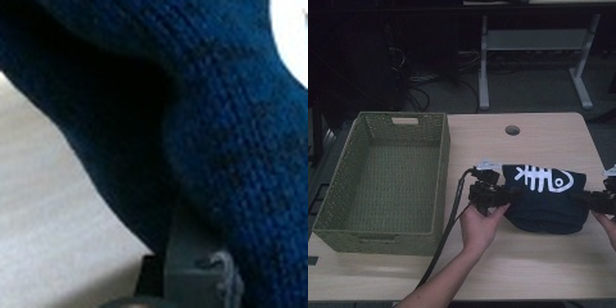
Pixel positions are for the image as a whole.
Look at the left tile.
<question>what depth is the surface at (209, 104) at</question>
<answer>7.9 cm</answer>
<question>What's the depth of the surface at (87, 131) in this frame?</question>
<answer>10.1 cm</answer>
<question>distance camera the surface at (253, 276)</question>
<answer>7.9 cm</answer>
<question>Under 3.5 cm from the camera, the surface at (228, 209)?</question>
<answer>no</answer>
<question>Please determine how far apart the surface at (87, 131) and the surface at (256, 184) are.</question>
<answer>3.4 cm</answer>
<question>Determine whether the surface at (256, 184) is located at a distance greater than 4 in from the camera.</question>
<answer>no</answer>
